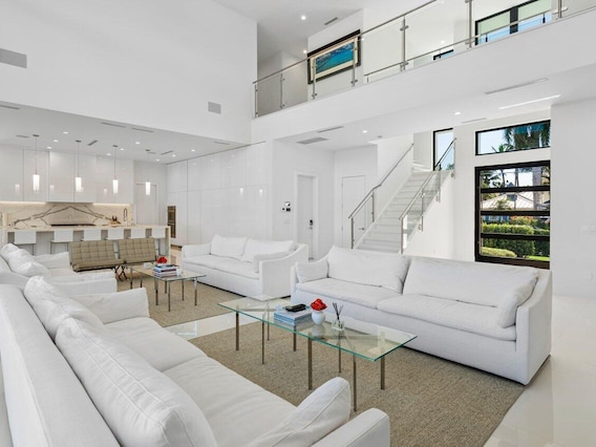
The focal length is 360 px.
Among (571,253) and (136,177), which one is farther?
(136,177)

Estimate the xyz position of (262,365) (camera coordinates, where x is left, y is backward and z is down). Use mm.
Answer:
(331, -3365, 1332)

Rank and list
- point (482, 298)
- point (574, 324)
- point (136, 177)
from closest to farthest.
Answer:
point (482, 298), point (574, 324), point (136, 177)

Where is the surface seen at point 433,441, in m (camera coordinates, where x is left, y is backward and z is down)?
(-0.86, -2.31, 1.38)

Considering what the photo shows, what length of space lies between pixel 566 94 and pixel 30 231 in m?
9.95

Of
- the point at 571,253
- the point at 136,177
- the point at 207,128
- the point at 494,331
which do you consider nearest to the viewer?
the point at 494,331

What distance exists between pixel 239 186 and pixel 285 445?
8643mm

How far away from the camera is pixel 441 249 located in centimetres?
963

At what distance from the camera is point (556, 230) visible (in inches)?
244

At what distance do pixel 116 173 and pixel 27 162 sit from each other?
2320 mm

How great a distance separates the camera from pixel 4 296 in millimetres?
2358

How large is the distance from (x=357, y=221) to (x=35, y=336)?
8.39 meters

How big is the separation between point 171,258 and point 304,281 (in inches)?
201

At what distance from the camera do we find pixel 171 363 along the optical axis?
226 centimetres

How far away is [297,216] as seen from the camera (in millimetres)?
9543

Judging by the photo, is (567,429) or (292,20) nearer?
(567,429)

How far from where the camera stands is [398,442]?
7.48 ft

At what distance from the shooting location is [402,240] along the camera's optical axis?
323 inches

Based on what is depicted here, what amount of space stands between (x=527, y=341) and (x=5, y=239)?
8612mm

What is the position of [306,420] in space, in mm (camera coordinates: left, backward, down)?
(-30, -1251, 683)

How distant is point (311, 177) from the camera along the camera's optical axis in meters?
9.87

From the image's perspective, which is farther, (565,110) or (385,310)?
(565,110)

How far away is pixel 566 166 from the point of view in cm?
611
